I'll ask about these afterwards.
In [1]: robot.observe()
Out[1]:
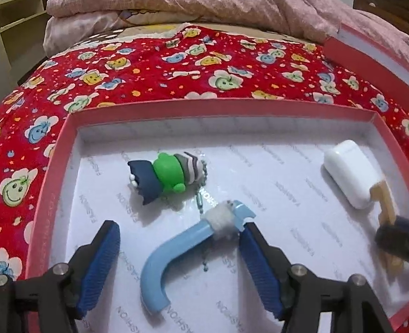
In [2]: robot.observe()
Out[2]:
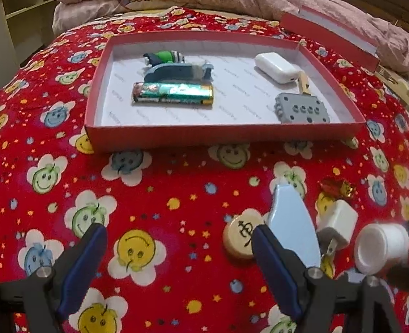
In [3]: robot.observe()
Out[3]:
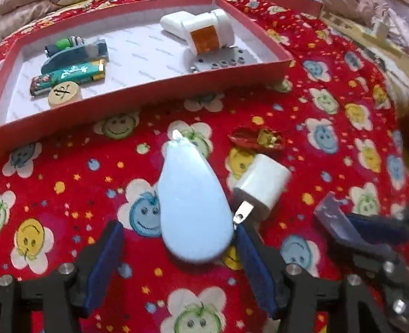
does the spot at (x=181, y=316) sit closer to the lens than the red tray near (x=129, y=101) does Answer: Yes
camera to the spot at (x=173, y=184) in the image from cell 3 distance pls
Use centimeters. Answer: 12.7
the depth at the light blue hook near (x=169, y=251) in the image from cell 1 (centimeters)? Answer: 10.1
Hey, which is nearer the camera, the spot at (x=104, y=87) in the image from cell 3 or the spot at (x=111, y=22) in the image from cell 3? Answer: spot at (x=104, y=87) in the image from cell 3
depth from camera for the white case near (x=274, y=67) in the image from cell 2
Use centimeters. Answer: 24.7
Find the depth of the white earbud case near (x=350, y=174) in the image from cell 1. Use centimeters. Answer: 13.9
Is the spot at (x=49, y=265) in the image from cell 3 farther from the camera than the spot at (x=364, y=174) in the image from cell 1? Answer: No
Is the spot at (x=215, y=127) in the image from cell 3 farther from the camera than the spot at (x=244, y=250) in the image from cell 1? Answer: Yes
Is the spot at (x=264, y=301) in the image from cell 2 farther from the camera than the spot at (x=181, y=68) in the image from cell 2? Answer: No
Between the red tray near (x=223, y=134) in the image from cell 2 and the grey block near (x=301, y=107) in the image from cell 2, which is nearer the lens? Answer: red tray
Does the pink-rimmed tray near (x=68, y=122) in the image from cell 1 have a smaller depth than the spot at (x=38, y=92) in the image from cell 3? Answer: Yes
